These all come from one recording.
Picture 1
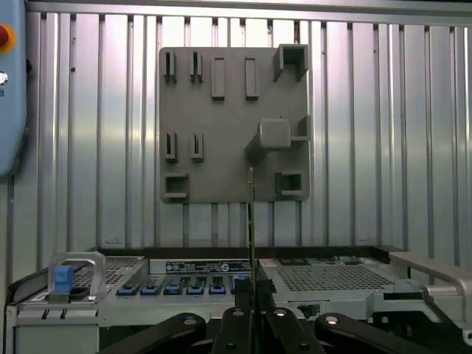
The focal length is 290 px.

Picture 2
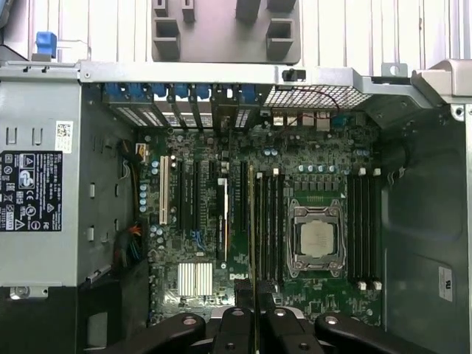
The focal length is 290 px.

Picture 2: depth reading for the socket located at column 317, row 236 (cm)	38
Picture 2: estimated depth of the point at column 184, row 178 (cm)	38
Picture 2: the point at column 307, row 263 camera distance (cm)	38
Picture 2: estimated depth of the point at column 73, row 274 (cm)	23
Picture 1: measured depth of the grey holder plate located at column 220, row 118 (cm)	41
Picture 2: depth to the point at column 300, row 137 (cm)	39
